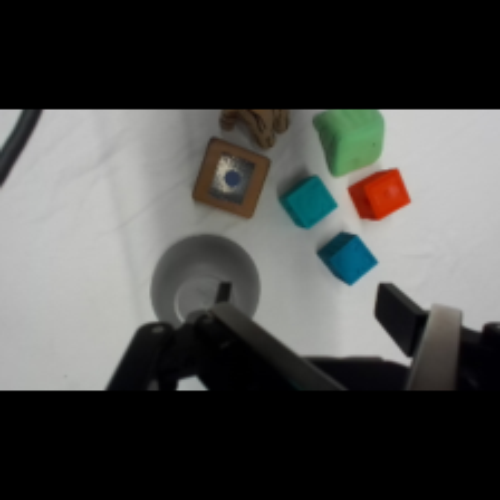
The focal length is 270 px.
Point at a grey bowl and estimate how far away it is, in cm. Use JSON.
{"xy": [206, 277], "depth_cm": 37.0}
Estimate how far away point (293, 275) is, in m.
0.457
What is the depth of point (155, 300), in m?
0.410
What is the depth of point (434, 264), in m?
0.484
